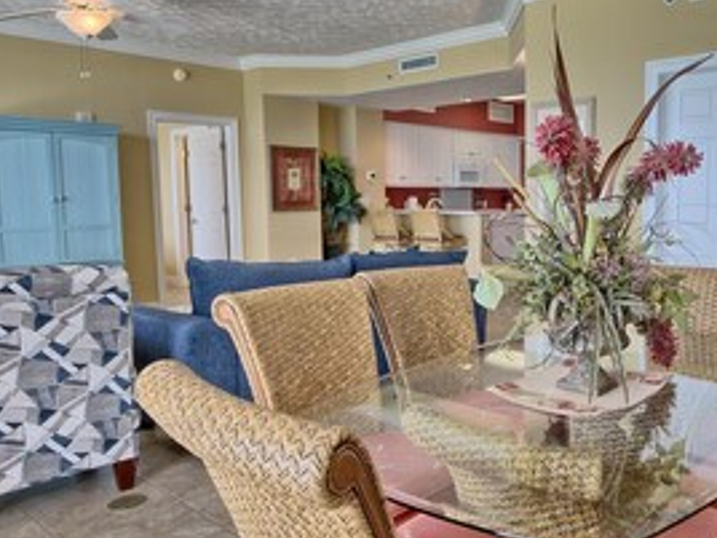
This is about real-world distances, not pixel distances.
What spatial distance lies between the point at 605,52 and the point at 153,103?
4715 mm

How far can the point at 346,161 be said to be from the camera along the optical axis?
8543 millimetres

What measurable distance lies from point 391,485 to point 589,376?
24.3 inches

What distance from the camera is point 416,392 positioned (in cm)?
195

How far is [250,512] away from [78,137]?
5951 mm

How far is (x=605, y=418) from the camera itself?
156 centimetres

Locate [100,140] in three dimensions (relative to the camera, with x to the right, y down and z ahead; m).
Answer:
(-2.16, -1.14, 6.40)

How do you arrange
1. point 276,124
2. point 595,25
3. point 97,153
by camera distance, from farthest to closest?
point 276,124 → point 97,153 → point 595,25

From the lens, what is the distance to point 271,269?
347 centimetres

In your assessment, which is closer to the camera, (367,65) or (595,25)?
(595,25)

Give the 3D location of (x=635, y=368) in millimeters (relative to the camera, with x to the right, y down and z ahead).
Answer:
(893, 316, 1927)

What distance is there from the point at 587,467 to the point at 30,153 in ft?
19.3

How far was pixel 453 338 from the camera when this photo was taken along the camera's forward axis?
2.42 meters

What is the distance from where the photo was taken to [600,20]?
421 centimetres

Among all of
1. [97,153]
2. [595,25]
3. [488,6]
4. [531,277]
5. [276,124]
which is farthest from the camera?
[276,124]

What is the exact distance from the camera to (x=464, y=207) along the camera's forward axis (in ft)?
32.7

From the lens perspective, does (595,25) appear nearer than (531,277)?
No

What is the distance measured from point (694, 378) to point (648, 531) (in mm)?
973

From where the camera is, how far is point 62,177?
20.6 feet

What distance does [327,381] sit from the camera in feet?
6.45

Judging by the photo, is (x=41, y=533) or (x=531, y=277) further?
(x=41, y=533)

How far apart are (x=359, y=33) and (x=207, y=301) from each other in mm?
3726

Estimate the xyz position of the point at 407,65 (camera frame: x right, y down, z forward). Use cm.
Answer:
(58, -203, 653)
